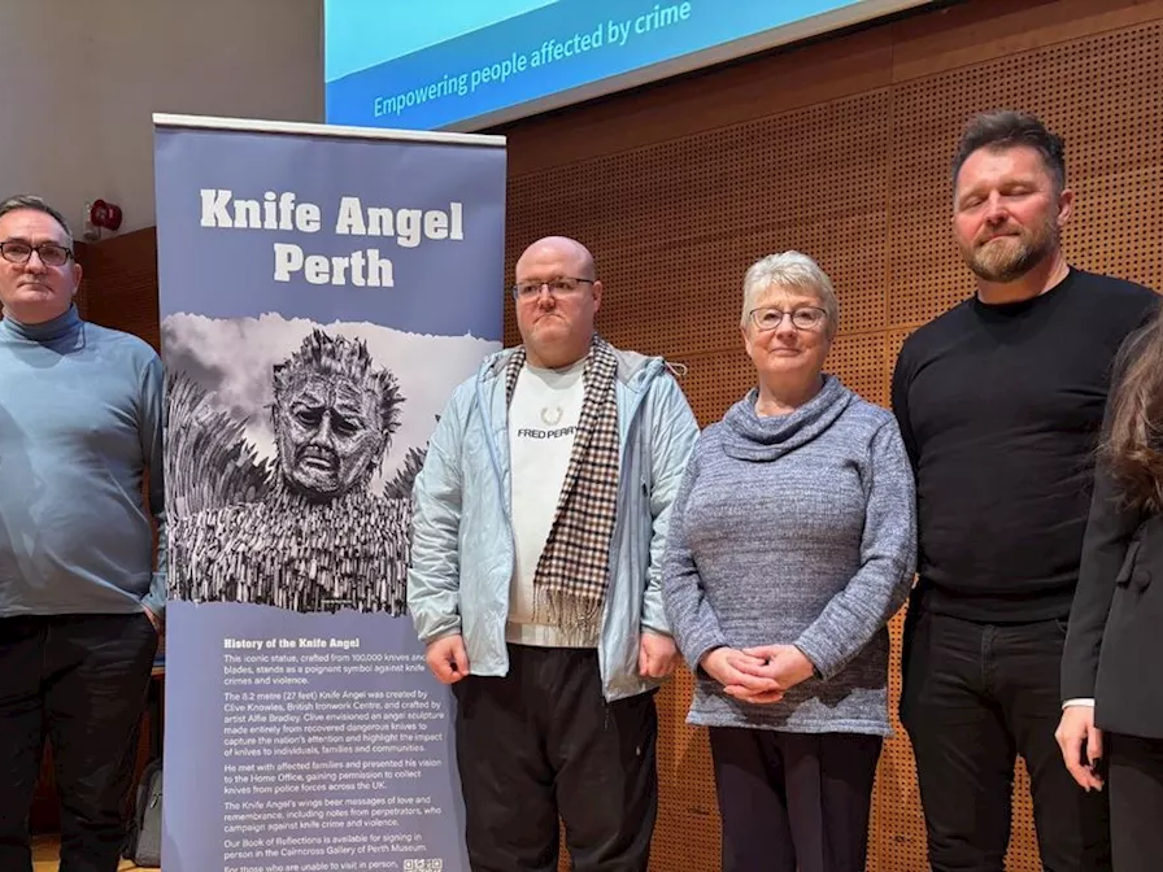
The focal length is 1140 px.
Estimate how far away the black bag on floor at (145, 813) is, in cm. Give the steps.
Edges: (153, 760), (144, 867)
Physical span ≈ 38.0 cm
Apparent span = √((153 - 144)² + (867 - 760)²) = 107 px
Distance from the camera = focal length · physical span / apparent span = 1140 · 38.0 / 107 = 404.9 cm
